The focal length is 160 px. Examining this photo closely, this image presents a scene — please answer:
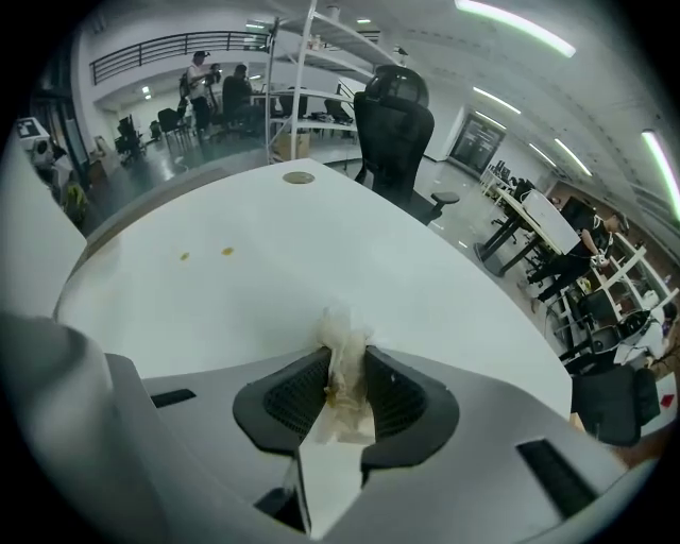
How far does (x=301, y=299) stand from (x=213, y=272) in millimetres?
96

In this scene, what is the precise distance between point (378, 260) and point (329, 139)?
3.66 metres

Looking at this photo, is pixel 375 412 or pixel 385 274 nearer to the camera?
pixel 375 412

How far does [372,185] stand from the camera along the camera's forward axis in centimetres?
79.8

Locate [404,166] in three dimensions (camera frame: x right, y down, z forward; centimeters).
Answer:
(24.0, -44.3, 59.1)

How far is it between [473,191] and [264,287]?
556.1 cm

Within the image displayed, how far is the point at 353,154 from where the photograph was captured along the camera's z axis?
244.0cm

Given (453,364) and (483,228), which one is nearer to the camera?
(453,364)

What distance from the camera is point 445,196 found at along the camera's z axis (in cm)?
77.5

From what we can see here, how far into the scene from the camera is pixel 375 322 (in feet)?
0.46

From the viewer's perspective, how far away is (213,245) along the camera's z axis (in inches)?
5.89

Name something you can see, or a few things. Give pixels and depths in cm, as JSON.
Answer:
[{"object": "crumpled off-white tissue", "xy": [342, 338], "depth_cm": 11.5}]

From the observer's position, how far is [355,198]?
0.845 feet

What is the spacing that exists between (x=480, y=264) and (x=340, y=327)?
2.19 metres

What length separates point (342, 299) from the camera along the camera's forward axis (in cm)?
14.6

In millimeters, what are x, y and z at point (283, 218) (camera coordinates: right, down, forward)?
(-84, -68, 195)

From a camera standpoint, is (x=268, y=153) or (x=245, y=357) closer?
(x=245, y=357)

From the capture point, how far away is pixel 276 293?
13.6cm
